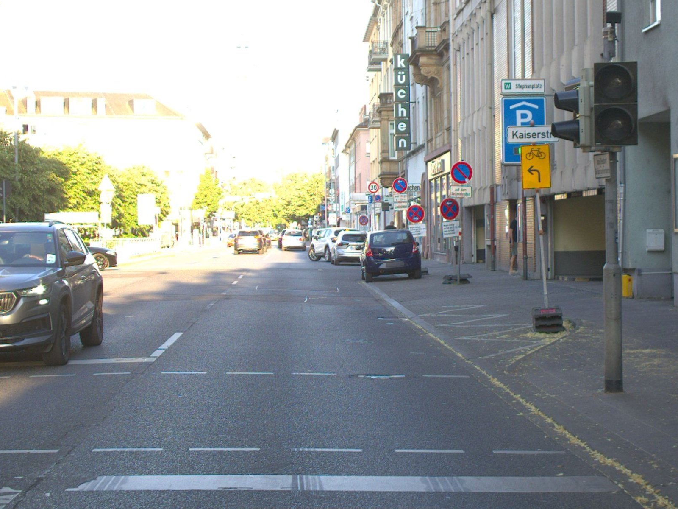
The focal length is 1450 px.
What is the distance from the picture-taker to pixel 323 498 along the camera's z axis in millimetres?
8388

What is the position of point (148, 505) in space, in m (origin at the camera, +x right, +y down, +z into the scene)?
(-1.05, 1.38, 8.05)

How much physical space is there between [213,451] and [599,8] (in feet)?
75.3

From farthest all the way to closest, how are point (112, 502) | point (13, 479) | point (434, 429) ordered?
point (434, 429) > point (13, 479) > point (112, 502)

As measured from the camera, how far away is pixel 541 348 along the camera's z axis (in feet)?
60.5

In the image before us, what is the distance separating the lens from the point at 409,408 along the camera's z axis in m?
12.6

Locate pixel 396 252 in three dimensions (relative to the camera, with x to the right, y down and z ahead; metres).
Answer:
(1.68, -0.07, 42.64)

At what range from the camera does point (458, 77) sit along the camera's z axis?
58.6 m

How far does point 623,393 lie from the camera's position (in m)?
13.0

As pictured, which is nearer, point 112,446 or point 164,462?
point 164,462

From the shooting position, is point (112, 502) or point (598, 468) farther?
point (598, 468)

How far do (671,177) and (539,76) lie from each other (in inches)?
316

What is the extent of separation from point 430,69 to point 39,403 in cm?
5079

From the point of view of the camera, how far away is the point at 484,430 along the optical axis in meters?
11.3

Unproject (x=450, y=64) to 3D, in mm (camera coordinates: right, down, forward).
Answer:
(4527, -7672, 59183)

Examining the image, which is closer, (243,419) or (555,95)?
(243,419)

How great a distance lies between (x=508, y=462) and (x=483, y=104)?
41816 mm

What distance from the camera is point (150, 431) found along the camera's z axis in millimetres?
11130

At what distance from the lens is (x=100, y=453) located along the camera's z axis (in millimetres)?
9918

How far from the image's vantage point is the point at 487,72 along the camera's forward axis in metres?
49.6

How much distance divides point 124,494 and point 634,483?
3073 millimetres

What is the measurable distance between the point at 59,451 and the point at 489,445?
3056mm

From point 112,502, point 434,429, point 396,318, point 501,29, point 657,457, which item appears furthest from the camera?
point 501,29
